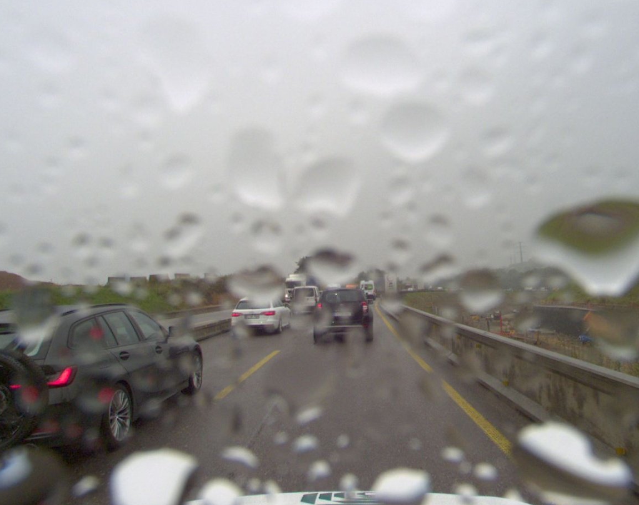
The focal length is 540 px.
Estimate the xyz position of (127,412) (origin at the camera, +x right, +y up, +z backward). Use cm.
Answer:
(-182, -151, -510)

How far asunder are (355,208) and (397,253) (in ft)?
19.5

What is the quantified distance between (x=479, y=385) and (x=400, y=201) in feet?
148

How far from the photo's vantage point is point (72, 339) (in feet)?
16.3

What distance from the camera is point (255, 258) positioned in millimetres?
19089

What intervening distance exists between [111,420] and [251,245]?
46.3 ft

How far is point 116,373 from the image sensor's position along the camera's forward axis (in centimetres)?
532

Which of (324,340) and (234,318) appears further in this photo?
(234,318)

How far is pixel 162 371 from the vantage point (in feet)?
22.1

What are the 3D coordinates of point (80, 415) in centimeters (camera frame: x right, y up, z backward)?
(-191, -129, -430)

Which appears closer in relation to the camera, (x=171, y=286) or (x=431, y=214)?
(x=431, y=214)

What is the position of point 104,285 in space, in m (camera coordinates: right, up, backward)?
(-22.84, -3.55, -58.23)

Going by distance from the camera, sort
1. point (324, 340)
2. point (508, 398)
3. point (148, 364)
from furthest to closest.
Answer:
1. point (324, 340)
2. point (508, 398)
3. point (148, 364)

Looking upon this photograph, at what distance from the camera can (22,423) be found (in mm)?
3927

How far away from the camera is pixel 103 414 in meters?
4.72

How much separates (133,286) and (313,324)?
152ft

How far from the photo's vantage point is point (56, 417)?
4.11m

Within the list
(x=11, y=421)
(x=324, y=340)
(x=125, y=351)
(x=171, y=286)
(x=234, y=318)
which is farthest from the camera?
(x=171, y=286)

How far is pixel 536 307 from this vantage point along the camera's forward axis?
23.3ft

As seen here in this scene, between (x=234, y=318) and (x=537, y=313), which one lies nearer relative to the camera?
(x=537, y=313)

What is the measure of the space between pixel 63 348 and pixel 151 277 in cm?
6022

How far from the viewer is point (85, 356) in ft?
15.8

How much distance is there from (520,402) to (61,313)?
5.38 meters
